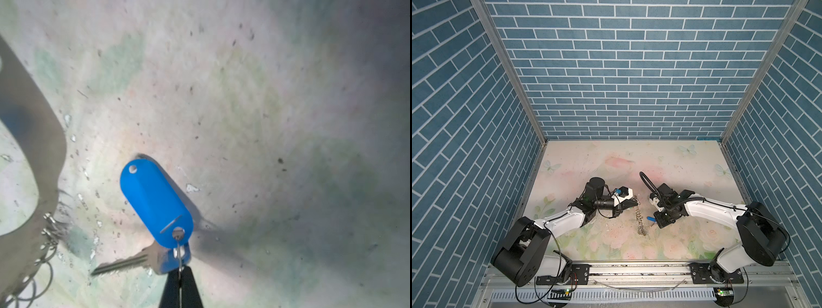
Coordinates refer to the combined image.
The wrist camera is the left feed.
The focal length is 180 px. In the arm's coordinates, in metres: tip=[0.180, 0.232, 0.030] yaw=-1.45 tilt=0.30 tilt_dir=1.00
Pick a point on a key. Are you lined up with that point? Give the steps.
Key: at (128, 261)
Where the gripper would land: (183, 252)
Offset right in the picture ≈ -0.037 m
Offset up in the picture ≈ -0.013 m
Picture right, in the arm's axes = (cos(yaw), sin(yaw)) = (cos(-1.45), sin(-1.45)) = (0.121, -0.993)
Picture up, in the arm's axes = (-sin(yaw), cos(yaw)) = (0.993, 0.121)
Move = offset right × picture right + offset up × picture up = -0.037 × (0.121, -0.993) + (-0.013) × (0.993, 0.121) = (-0.017, 0.035) m
Target = tip + move = (0.180, 0.232) + (-0.017, 0.035) = (0.163, 0.267) m
Length of the move = √((-0.017)² + 0.035²) = 0.039 m
Lined up (within 0.02 m)? 0.039 ≥ 0.02, so no
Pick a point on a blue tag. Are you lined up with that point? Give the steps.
Blue tag: at (155, 203)
Where the gripper would land: (183, 252)
Offset right in the picture ≈ -0.012 m
Offset up in the picture ≈ 0.034 m
Picture right, in the arm's axes = (cos(yaw), sin(yaw)) = (cos(-1.45), sin(-1.45)) = (0.121, -0.993)
Picture up, in the arm's axes = (-sin(yaw), cos(yaw)) = (0.993, 0.121)
Move = offset right × picture right + offset up × picture up = -0.012 × (0.121, -0.993) + 0.034 × (0.993, 0.121) = (0.032, 0.016) m
Target = tip + move = (0.180, 0.232) + (0.032, 0.016) = (0.212, 0.248) m
Length of the move = √(0.032² + 0.016²) = 0.036 m
Lined up (within 0.02 m)? 0.036 ≥ 0.02, so no
